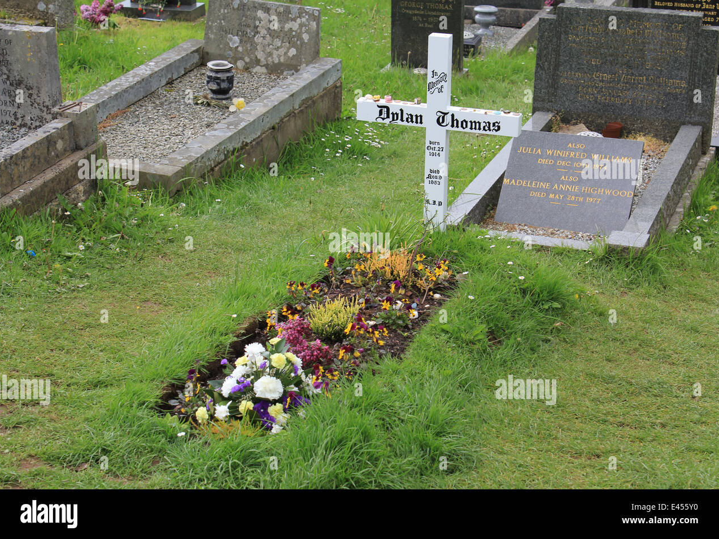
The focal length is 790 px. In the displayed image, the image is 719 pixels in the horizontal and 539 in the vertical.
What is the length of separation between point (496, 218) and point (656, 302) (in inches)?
64.9

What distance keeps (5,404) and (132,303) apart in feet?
3.91

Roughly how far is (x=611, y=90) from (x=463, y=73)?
117 inches

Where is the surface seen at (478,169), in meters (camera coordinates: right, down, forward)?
(1.11, -0.93, 7.34)

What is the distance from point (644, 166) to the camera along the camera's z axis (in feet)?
24.2

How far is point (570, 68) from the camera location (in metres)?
7.74

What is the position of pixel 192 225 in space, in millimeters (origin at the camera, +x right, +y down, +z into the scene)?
(-1289, -341, 6093)

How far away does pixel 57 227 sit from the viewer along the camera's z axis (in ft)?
18.4

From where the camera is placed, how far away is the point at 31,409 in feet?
13.2

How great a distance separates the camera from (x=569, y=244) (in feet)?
19.4

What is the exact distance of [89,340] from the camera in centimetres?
463

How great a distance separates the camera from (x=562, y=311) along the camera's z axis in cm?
507

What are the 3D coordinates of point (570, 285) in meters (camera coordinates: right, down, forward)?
(1.38, 0.11, 5.15)

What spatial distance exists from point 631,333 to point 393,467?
2.14 metres

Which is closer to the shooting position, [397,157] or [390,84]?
[397,157]

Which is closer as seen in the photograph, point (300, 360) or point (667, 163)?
point (300, 360)

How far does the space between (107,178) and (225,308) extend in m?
2.11

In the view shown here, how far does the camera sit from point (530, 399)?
4.33 m

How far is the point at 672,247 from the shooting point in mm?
6036

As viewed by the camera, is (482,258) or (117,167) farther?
(117,167)

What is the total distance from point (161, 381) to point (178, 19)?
8.99 metres
